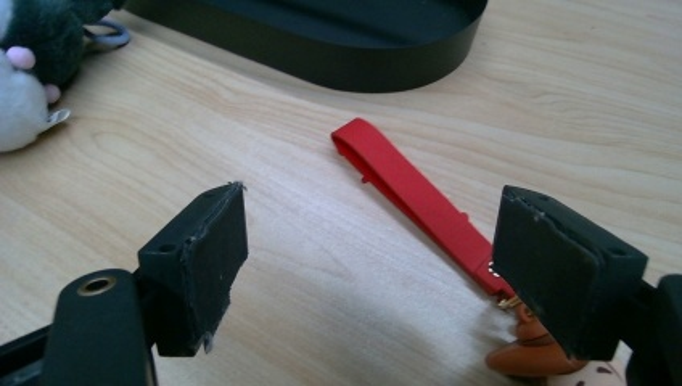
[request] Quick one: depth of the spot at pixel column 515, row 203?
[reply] 9.0 cm or so.
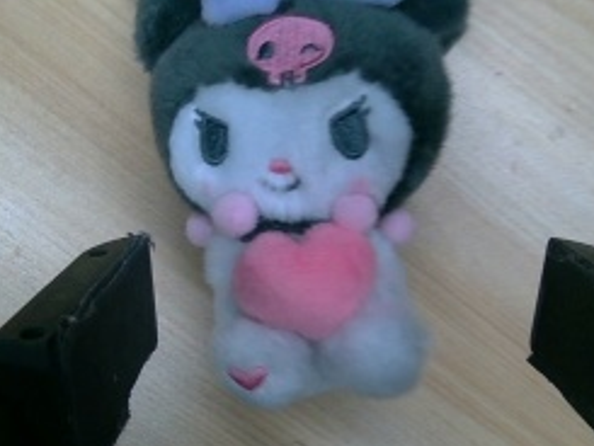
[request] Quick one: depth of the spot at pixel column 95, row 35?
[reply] 15.9 cm or so.
